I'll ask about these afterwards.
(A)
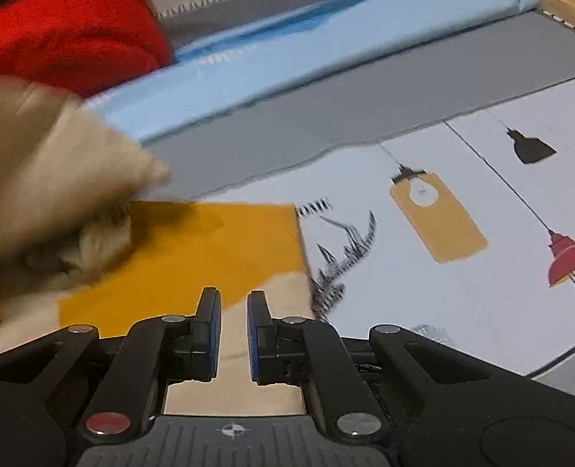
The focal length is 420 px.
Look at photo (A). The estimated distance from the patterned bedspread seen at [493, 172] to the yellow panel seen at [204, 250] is 322 millimeters.
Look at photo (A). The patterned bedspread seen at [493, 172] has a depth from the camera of 433 millimeters.
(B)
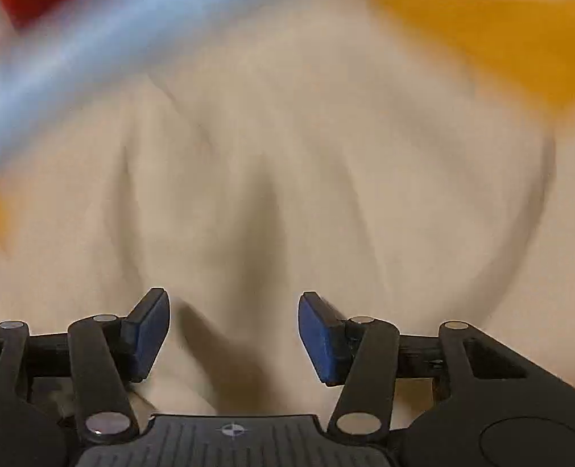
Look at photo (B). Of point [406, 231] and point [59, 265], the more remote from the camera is point [59, 265].
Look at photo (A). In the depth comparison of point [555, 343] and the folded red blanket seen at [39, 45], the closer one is point [555, 343].
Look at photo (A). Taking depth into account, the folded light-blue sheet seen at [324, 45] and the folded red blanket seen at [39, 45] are 482 millimeters apart.
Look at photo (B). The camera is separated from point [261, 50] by 317 millimeters.
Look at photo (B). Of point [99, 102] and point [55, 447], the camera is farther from point [99, 102].
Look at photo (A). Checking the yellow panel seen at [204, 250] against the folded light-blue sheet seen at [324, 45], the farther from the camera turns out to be the folded light-blue sheet.
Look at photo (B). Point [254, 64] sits 317 millimeters from the camera.
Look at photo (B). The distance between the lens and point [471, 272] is 204 millimeters.
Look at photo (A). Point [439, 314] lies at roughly 335 millimeters from the camera.
